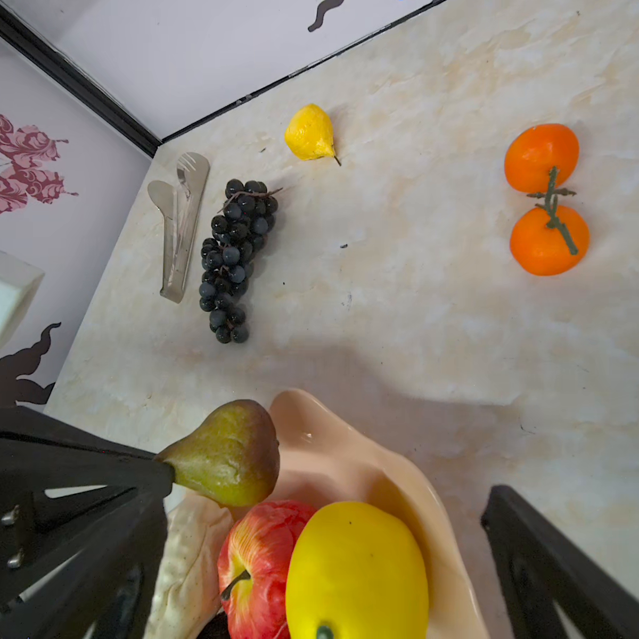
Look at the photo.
Q: The gripper should point straight at the red apple. How far must it move in each in-plane direction (centimetres)? Number only. Use signs: + is right and down.
A: -3.6, +11.8
Q: How far must the arm move sideways so the gripper is aligned with the yellow lemon at 355,582 (centimetres)? Number only. Count right as positive.
A: +1.4
Q: how far away is the yellow lemon at 355,582 from the camera in this shot
[centimetres] Number only.
A: 14.7
Q: I need the approach-axis distance from the fingertips to the red apple. [centimetres] Number only.
A: 5.7
